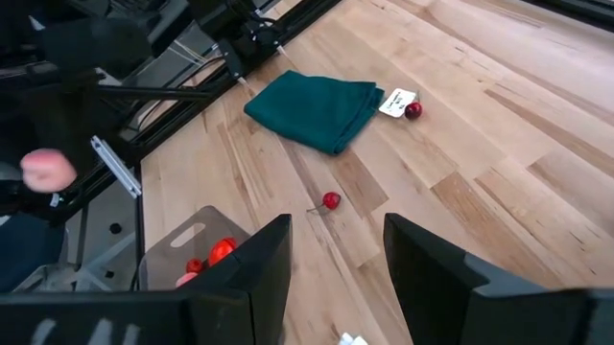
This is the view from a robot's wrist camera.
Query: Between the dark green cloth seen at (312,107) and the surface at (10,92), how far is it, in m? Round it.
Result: 0.38 m
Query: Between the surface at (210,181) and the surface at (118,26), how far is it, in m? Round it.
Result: 0.39 m
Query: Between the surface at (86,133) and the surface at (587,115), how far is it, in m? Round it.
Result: 0.48 m
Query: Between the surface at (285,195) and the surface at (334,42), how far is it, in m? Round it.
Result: 0.32 m
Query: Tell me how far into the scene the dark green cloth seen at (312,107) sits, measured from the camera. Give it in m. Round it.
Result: 0.52 m
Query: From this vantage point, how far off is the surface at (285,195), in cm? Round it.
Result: 47 cm
